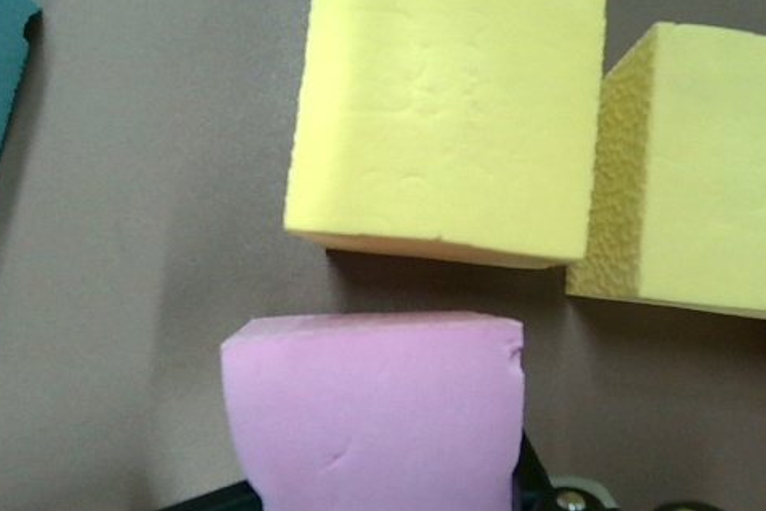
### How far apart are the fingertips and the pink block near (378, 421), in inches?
2.1 inches

